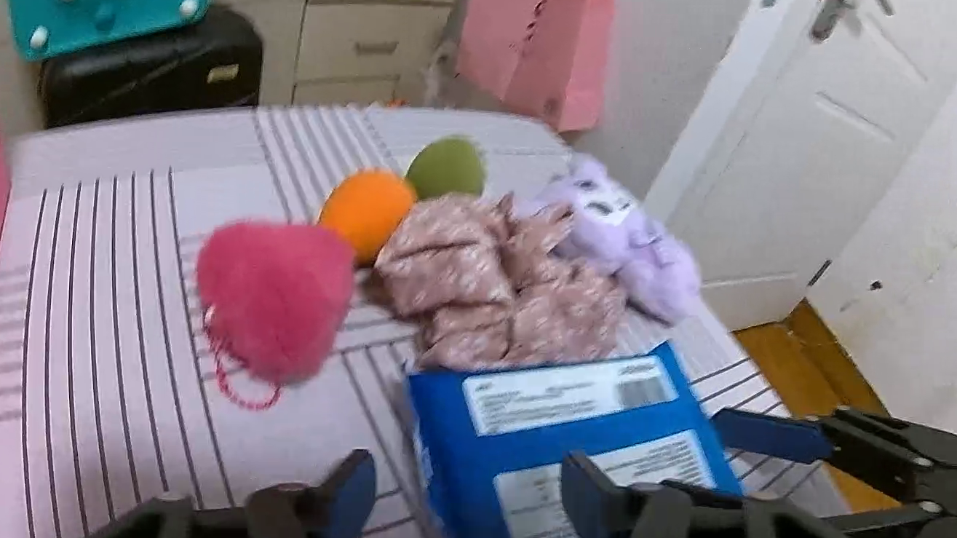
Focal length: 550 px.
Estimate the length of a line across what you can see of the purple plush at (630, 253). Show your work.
True size: about 10.0 cm
Opposite edges: (553, 180), (694, 315)
Size in the image = sqrt((694 - 553)^2 + (315 - 180)^2) = 195 px
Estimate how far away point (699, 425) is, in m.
0.203
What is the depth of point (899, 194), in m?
1.090
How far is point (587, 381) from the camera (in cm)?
19.9
